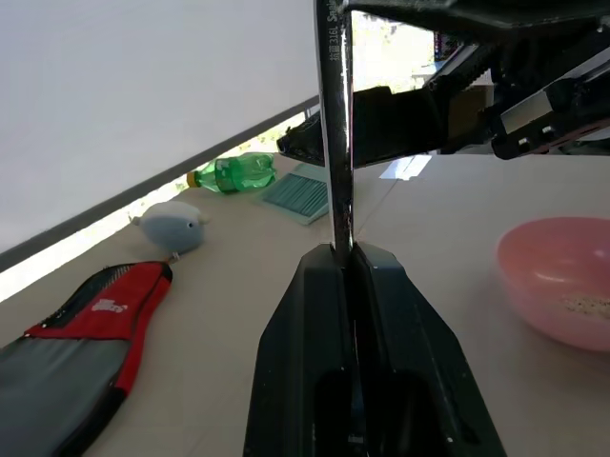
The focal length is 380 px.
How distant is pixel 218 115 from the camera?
0.980 meters

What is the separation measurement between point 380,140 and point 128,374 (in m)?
0.303

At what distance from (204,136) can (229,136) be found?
91mm

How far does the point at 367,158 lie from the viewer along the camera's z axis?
146 mm

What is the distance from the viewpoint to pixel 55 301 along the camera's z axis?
462mm

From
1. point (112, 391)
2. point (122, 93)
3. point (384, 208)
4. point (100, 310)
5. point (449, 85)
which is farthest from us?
point (122, 93)

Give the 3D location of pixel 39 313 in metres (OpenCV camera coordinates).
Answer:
(-0.318, 0.099, 0.443)

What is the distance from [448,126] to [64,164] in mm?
742

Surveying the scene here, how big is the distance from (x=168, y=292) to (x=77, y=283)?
14.6cm

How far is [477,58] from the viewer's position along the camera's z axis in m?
0.124

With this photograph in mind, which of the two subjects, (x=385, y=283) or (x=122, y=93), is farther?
(x=122, y=93)

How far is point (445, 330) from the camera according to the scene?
65 mm

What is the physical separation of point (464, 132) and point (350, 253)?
8.5 cm

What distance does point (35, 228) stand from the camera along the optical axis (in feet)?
2.159

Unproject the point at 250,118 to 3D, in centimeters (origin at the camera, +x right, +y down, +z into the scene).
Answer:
(-16.1, -32.6, 108.4)

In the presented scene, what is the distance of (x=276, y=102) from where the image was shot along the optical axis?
1.173 m

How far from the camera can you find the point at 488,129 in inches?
5.25

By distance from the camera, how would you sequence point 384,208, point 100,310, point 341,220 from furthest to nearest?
point 384,208
point 100,310
point 341,220

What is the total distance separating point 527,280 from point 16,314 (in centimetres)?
56.4

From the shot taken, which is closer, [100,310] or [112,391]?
[112,391]

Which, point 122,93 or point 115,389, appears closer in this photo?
point 115,389

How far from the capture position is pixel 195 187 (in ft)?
2.287

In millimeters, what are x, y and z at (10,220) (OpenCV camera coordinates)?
(-501, -18, 627)
